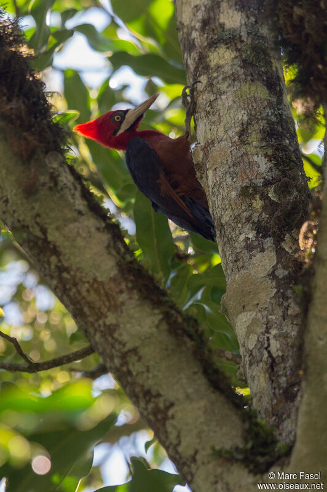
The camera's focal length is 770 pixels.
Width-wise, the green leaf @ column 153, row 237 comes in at 0.04 metres.
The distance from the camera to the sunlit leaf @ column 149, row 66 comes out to 0.87 metres.
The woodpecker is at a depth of 0.90 metres.
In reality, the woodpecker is 0.10 metres wide.
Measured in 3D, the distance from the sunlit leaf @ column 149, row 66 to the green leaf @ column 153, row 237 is 0.20 metres.
